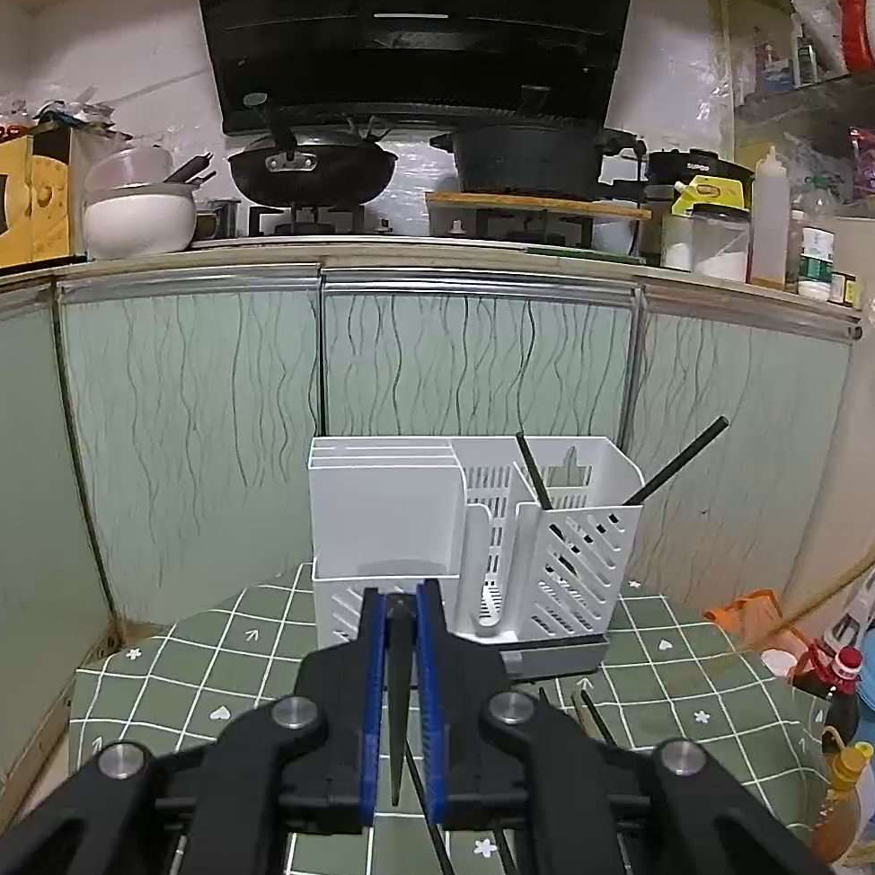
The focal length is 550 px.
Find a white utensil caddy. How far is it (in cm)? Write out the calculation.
Position in the image: (402, 513)
Endpoints: (314, 543), (634, 534)
Span in pixels = sqrt((634 - 314)^2 + (543 - 534)^2) = 320 px
True span: about 23.6 cm
Distance from the camera = focal length * true span / span in pixels = 550 * 23.6 / 320 = 40.6 cm
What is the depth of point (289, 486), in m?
0.855
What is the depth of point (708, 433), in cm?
33.0
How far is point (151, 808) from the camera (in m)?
0.061
